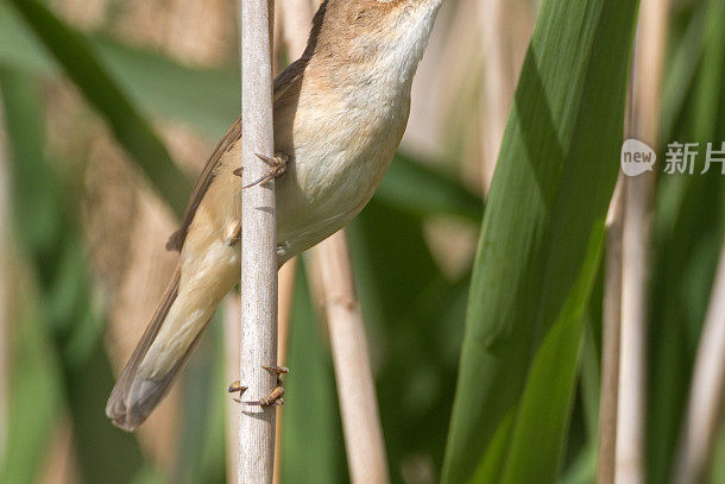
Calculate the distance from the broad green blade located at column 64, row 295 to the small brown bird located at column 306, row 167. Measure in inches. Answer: 6.0
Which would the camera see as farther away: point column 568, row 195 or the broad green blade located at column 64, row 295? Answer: broad green blade located at column 64, row 295
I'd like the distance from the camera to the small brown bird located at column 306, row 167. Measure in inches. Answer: 12.3
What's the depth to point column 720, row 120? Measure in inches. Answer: 16.0
